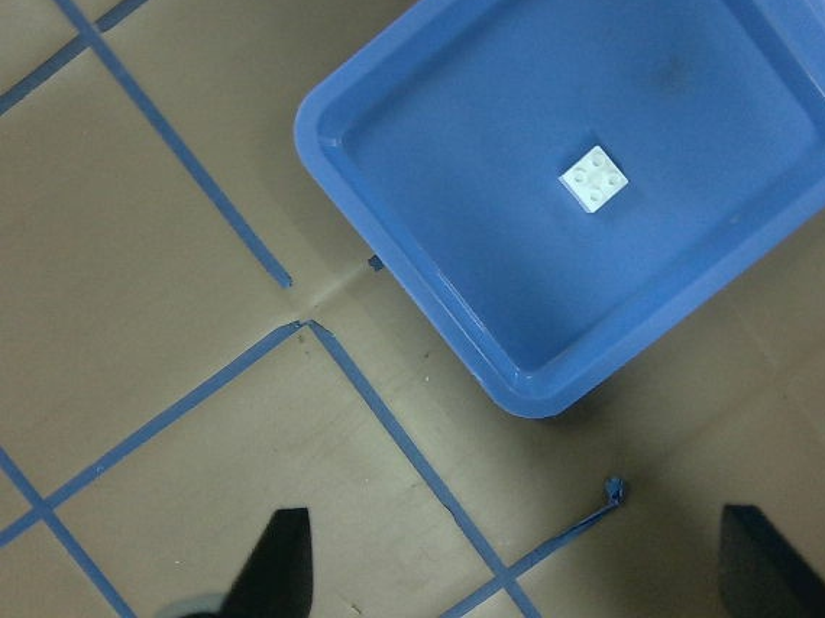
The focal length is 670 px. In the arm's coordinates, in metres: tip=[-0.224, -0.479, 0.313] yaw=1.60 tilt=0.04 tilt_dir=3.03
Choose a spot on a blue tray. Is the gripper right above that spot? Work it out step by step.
Blue tray: at (683, 47)
Going straight down, the gripper lands at: (482, 327)
Gap right in the image ≈ 0.141 m
Gap up in the image ≈ 0.193 m
Image right, in the arm's axes = (cos(yaw), sin(yaw)) = (cos(1.60), sin(1.60)) = (-0.029, 1.000)
Image up, in the arm's axes = (-sin(yaw), cos(yaw)) = (-1.000, -0.029)
Move = gap right × image right + gap up × image up = 0.141 × (-0.029, 1.000) + 0.193 × (-1.000, -0.029) = (-0.197, 0.135) m
Goal = tip + move = (-0.224, -0.479) + (-0.197, 0.135) = (-0.421, -0.344) m
Length of the move = √((-0.197)² + 0.135²) = 0.239 m
Lined up (within 0.02 m)? 0.239 ≥ 0.02, so no
